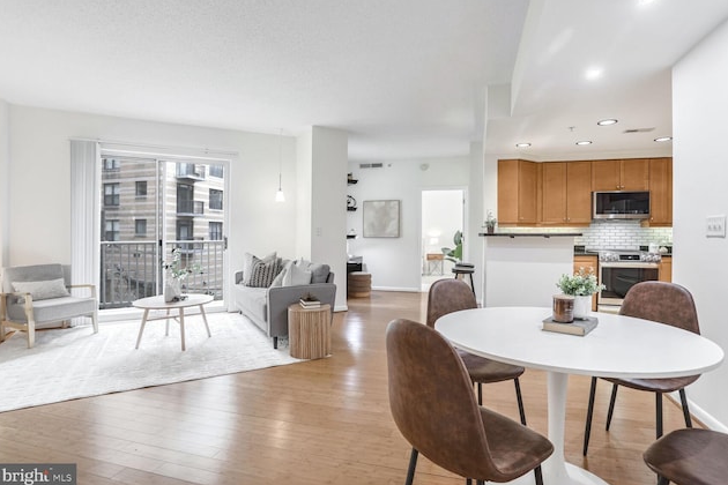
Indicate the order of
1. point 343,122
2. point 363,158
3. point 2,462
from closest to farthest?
point 2,462, point 343,122, point 363,158

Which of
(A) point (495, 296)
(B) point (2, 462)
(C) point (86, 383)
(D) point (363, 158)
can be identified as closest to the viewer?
(B) point (2, 462)

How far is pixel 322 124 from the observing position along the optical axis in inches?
222

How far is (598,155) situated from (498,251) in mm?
2914

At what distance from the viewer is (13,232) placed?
190 inches

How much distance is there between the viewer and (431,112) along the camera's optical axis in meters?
5.05

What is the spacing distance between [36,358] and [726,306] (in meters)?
5.51

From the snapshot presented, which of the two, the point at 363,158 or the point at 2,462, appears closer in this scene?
the point at 2,462

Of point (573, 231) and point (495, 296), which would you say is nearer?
point (495, 296)

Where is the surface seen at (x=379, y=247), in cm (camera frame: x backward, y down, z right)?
(-829, 11, 33)

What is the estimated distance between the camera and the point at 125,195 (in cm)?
558

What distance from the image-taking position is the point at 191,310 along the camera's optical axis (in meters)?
5.83

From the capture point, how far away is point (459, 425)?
1.20 meters

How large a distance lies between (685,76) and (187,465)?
3921 millimetres

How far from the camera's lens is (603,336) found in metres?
1.64

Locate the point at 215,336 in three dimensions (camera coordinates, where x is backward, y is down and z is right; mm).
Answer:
(-4590, 1097, -1729)

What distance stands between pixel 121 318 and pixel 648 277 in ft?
24.3

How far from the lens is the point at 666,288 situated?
223 centimetres

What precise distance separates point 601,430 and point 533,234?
2.47m

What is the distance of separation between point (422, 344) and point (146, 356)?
3.61 metres

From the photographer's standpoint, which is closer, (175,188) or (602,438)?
(602,438)

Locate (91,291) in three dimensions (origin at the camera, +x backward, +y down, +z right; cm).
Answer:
(-498, 62, -343)

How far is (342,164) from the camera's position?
5.98 m
